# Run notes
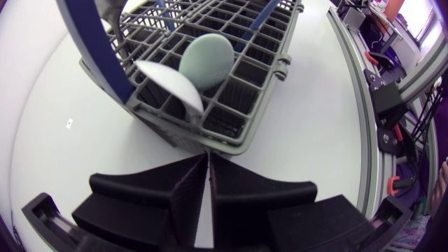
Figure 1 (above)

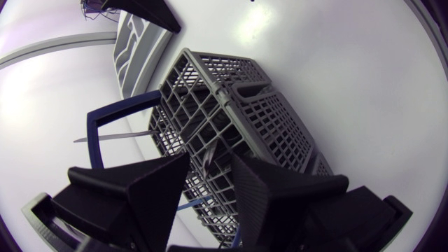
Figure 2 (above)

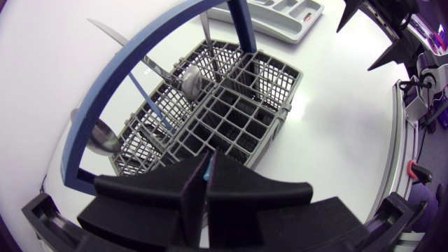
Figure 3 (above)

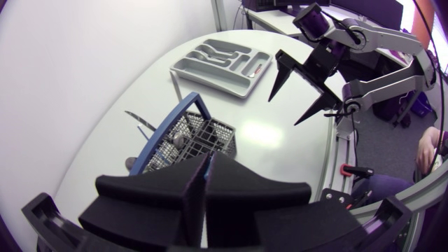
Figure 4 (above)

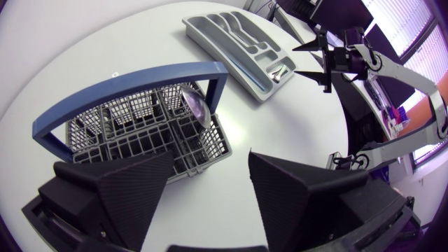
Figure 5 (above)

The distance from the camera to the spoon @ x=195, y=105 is 13.4 cm.
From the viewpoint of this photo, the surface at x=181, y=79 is 12.6 cm away.
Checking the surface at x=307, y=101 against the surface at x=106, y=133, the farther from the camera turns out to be the surface at x=307, y=101.
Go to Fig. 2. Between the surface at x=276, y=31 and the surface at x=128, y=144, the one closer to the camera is the surface at x=276, y=31.
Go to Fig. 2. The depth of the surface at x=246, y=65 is 18.9 cm.
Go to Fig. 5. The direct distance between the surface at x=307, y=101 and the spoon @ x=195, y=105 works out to 50.0 cm.
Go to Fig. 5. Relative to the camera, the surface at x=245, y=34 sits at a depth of 53.9 cm.
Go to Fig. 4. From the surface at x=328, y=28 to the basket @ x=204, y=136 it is 34.1 cm.
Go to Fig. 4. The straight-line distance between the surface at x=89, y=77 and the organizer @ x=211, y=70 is 55.2 cm.
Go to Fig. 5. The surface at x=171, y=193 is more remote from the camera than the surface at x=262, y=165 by 18.2 cm.
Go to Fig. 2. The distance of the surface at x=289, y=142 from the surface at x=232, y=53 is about 16.2 cm.
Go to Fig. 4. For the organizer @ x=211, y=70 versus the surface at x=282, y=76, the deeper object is the organizer @ x=211, y=70.
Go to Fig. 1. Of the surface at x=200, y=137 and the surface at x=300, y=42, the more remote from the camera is the surface at x=300, y=42.
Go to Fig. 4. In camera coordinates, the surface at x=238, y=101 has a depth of 53.9 cm.
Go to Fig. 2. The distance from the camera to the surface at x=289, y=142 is 14.5 cm.
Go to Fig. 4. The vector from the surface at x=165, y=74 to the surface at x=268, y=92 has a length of 47.8 cm.
